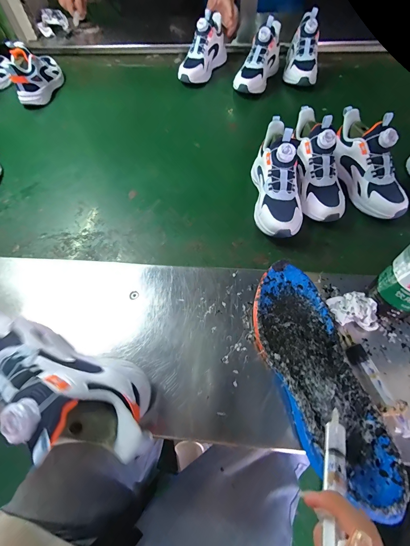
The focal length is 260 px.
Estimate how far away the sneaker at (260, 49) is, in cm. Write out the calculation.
Edges: (279, 21), (245, 93)
True span parallel to the image plane ≈ 21.5 cm
Span in pixels = sqrt((279 - 245)^2 + (93 - 21)^2) = 80 px
Distance from the camera = focal length * true span / span in pixels = 260 * 21.5 / 80 = 69.9 cm
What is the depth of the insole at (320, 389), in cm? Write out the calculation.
Edges: (267, 270), (393, 526)
True span parallel to the image plane ≈ 34.8 cm
Span in pixels = sqrt((393 - 267)^2 + (526 - 270)^2) = 285 px
Distance from the camera = focal length * true span / span in pixels = 260 * 34.8 / 285 = 31.7 cm
